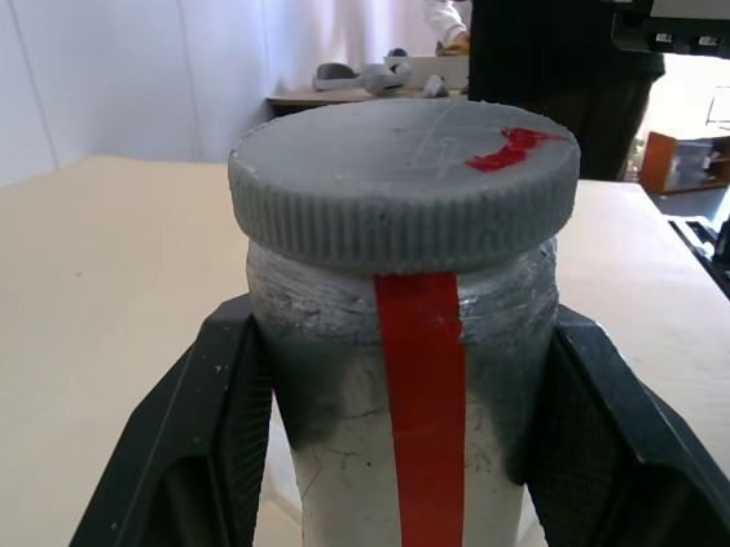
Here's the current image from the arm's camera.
Determine the distance from the surface at (500, 488) to the surface at (416, 220). I need it in centimetres. Number only.
=> 4.5
How long would a straight line from the surface at (579, 398) to the surface at (410, 414) be in centimetres? Number only.
=> 2.2
Report the depth value at the surface at (500, 488). I need it in centimetres. Number only.
=> 7.6
what depth is the surface at (476, 485) at
I need it in centimetres. Number only.
=> 7.3
The surface at (96, 501) is how far from the camera in centimetres? Number only.
=> 5.7
The surface at (416, 220) is less than 2 cm from camera, true?
=> No
Distance between the surface at (304, 329) and the surface at (476, 485) please
I need it in centimetres. Number only.
=> 3.4
